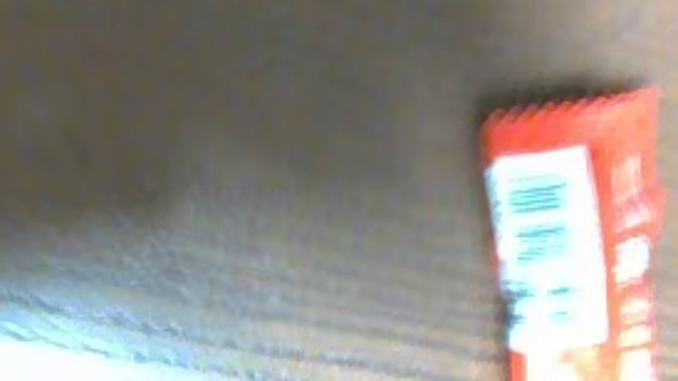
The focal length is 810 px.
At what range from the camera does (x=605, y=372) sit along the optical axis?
0.153 metres

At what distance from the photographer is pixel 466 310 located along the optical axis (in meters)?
0.146

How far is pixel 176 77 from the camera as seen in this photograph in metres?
0.119

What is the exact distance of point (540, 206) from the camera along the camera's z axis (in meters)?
0.143

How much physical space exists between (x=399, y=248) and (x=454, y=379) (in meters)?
0.028

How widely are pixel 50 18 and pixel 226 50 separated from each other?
0.026 meters

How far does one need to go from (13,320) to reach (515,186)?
0.085m

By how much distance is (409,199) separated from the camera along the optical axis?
0.450ft

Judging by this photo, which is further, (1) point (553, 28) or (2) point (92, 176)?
(1) point (553, 28)

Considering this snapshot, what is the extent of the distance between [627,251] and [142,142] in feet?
0.294

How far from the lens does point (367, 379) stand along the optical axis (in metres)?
0.142

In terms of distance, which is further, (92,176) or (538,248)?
(538,248)

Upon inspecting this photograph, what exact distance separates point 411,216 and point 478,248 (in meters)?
0.015

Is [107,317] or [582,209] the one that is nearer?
[107,317]

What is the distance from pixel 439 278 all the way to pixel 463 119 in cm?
2.8

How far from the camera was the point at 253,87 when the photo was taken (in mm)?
124

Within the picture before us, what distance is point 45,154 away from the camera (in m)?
0.115

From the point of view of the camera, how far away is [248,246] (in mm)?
129

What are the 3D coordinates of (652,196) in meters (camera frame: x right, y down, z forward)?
(0.058, 0.001, 0.154)

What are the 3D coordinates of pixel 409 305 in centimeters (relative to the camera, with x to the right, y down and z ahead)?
(1.2, 2.0, 14.1)

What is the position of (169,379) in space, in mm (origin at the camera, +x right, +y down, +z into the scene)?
(-28, 30, 129)
